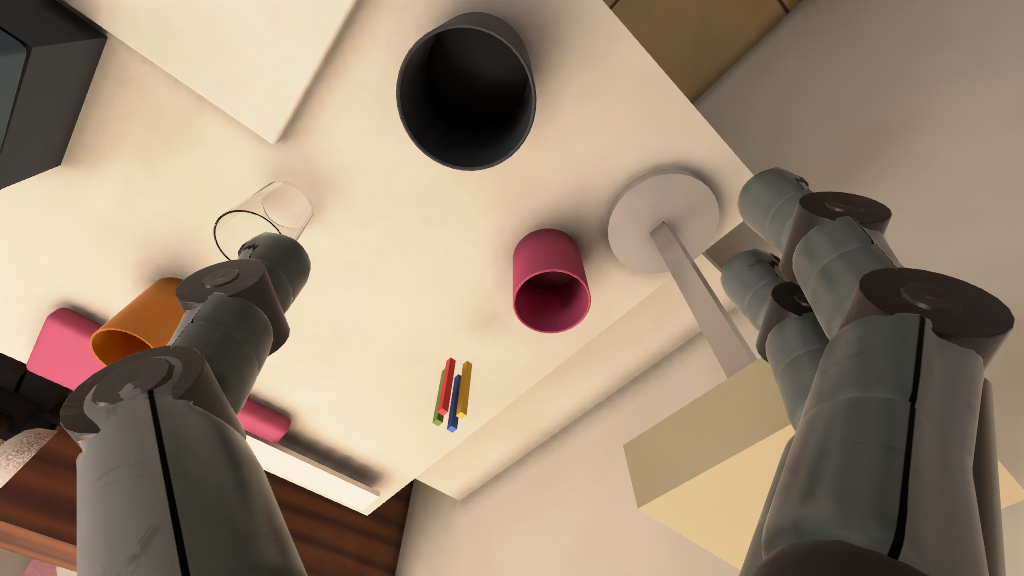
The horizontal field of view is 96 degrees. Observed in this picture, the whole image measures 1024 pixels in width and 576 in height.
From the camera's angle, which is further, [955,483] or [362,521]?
[362,521]

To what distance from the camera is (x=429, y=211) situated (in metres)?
0.520

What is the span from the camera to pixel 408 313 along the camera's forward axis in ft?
1.959

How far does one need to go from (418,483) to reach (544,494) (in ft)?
1.530

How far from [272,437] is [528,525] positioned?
40.9 centimetres

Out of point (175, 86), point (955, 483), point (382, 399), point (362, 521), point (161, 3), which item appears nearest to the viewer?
point (955, 483)

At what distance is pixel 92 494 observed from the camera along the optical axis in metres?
0.060

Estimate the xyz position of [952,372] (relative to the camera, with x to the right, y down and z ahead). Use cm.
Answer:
(5.4, 1.0, 5.7)

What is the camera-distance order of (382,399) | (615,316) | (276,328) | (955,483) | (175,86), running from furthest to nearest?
(382,399)
(615,316)
(175,86)
(276,328)
(955,483)

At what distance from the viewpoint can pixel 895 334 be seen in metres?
0.060

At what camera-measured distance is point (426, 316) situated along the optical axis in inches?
23.61

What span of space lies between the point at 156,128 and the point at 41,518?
0.598 m

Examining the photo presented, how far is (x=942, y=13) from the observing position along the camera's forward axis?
682 millimetres

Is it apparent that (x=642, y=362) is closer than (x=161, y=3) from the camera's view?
No

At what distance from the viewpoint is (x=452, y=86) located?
1.448 feet

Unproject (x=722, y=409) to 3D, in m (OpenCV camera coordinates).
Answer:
(0.108, 0.062, 0.239)

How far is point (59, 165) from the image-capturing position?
1.611ft

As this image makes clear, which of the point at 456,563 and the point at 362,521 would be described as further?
the point at 362,521

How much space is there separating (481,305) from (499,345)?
69 millimetres

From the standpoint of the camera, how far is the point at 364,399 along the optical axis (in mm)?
683

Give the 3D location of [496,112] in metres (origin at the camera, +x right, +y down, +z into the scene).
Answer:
(-0.015, -0.170, 0.454)

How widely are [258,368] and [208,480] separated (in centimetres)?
4.2

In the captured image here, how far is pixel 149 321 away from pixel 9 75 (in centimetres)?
24.9
